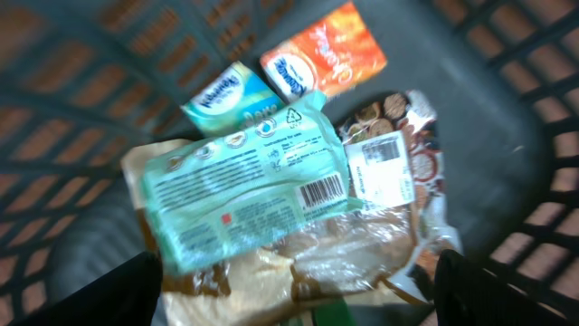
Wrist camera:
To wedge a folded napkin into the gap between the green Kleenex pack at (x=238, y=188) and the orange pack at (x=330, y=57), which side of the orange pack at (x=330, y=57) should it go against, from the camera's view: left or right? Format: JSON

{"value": "left"}

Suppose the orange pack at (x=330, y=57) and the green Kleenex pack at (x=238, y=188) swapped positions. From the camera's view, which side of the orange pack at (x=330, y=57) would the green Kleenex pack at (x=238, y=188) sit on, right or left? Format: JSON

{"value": "right"}

